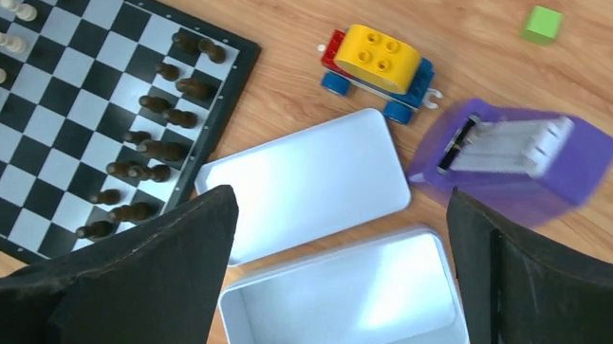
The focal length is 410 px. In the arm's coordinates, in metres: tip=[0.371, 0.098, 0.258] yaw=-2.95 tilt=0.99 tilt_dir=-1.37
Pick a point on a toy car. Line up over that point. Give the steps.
Toy car: at (370, 62)
Spot straight below the gripper: (357, 194)
Gap right in the picture ≈ 0.011 m
Gap up in the picture ≈ 0.101 m
Picture right, in the arm's axes = (cos(yaw), sin(yaw)) = (cos(-2.95), sin(-2.95)) = (-0.982, -0.190)
Picture up, in the arm's axes = (-sin(yaw), cos(yaw)) = (0.190, -0.982)
Move = gap right * picture right + gap up * picture up = 0.011 * (-0.982, -0.190) + 0.101 * (0.190, -0.982) = (0.008, -0.101) m
New position = tip + move = (0.371, 0.098) + (0.008, -0.101) = (0.379, -0.003) m
Distance to move = sqrt(0.008^2 + (-0.101)^2) = 0.101 m
Lined up before moving (within 0.02 m)? 0.101 >= 0.02, so no
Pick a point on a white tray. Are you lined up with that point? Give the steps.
White tray: at (317, 182)
Spot straight below the gripper: (357, 194)
Gap right in the picture ≈ -0.039 m
Gap up in the picture ≈ 0.012 m
Picture right, in the arm's axes = (cos(yaw), sin(yaw)) = (cos(-2.95), sin(-2.95)) = (-0.982, -0.190)
Picture up, in the arm's axes = (-sin(yaw), cos(yaw)) = (0.190, -0.982)
Move = gap right * picture right + gap up * picture up = -0.039 * (-0.982, -0.190) + 0.012 * (0.190, -0.982) = (0.041, -0.004) m
New position = tip + move = (0.371, 0.098) + (0.041, -0.004) = (0.412, 0.094) m
Distance to move = sqrt(0.041^2 + (-0.004)^2) = 0.041 m
Lined up (within 0.02 m)? 0.041 >= 0.02, so no
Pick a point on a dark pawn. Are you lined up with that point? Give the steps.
Dark pawn: at (177, 117)
Spot straight below the gripper: (357, 194)
Gap right in the picture ≈ -0.158 m
Gap up in the picture ≈ 0.067 m
Picture right, in the arm's axes = (cos(yaw), sin(yaw)) = (cos(-2.95), sin(-2.95)) = (-0.982, -0.190)
Picture up, in the arm's axes = (-sin(yaw), cos(yaw)) = (0.190, -0.982)
Move = gap right * picture right + gap up * picture up = -0.158 * (-0.982, -0.190) + 0.067 * (0.190, -0.982) = (0.168, -0.036) m
New position = tip + move = (0.371, 0.098) + (0.168, -0.036) = (0.539, 0.062) m
Distance to move = sqrt(0.168^2 + (-0.036)^2) = 0.172 m
Lined up (within 0.02 m)? 0.172 >= 0.02, so no
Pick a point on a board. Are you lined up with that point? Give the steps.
Board: at (46, 144)
Spot straight below the gripper: (357, 194)
Gap right in the picture ≈ -0.301 m
Gap up in the picture ≈ 0.047 m
Picture right, in the arm's axes = (cos(yaw), sin(yaw)) = (cos(-2.95), sin(-2.95)) = (-0.982, -0.190)
Picture up, in the arm's axes = (-sin(yaw), cos(yaw)) = (0.190, -0.982)
Move = gap right * picture right + gap up * picture up = -0.301 * (-0.982, -0.190) + 0.047 * (0.190, -0.982) = (0.305, 0.011) m
New position = tip + move = (0.371, 0.098) + (0.305, 0.011) = (0.676, 0.109) m
Distance to move = sqrt(0.305^2 + 0.011^2) = 0.305 m
Lined up (within 0.02 m)? 0.305 >= 0.02, so no
